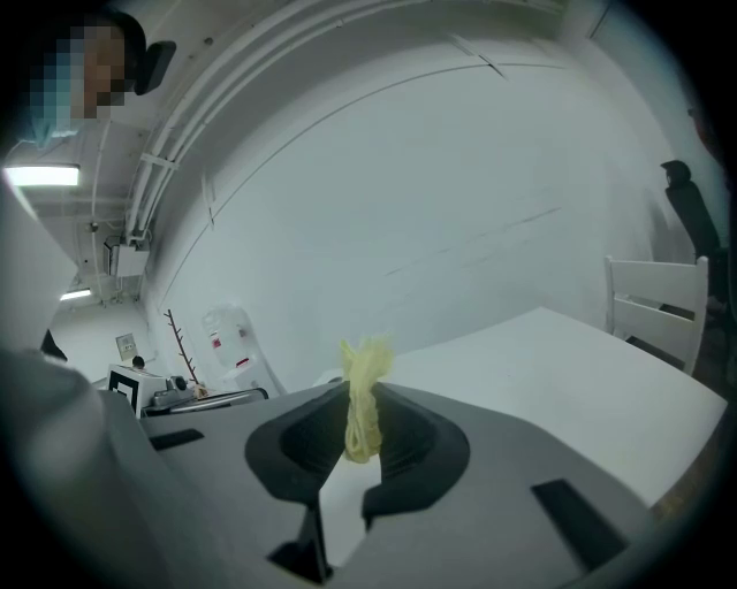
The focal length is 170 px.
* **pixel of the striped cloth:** can't see any striped cloth
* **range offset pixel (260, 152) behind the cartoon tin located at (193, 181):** no cartoon tin visible
* **camera proximity pixel (272, 194) vs the cloth:** the cloth
* **viewer distance to pixel (247, 350):** 119.2 cm
